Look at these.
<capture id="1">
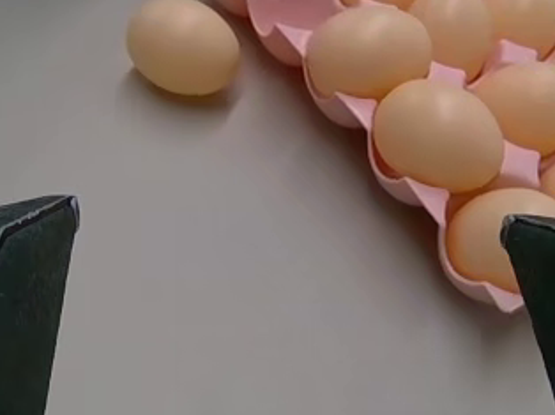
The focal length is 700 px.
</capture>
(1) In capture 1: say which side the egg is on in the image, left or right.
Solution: Right
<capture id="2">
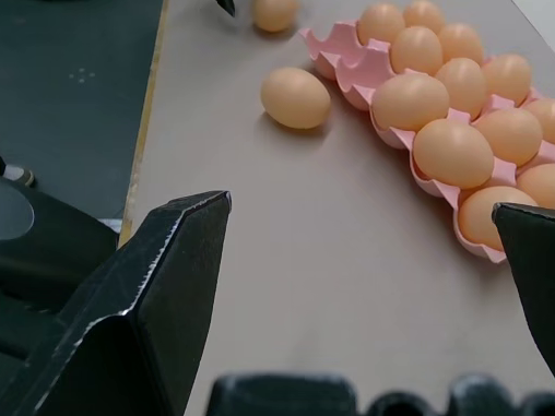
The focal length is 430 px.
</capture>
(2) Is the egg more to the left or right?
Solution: Right
